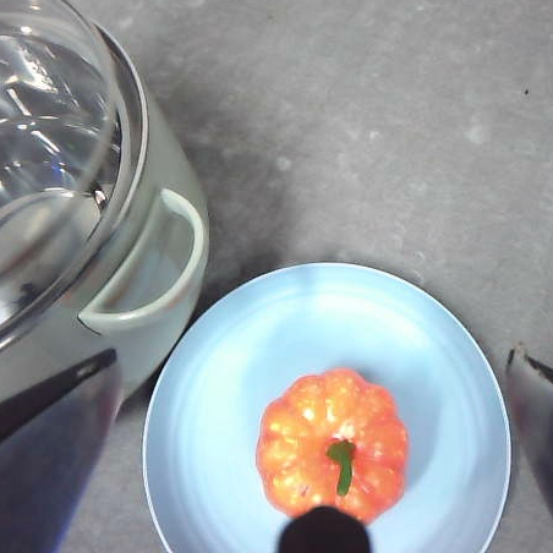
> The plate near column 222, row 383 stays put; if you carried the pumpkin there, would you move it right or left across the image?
left
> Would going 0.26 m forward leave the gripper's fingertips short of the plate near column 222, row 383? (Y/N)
N.
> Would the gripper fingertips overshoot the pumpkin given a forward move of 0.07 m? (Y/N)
N.
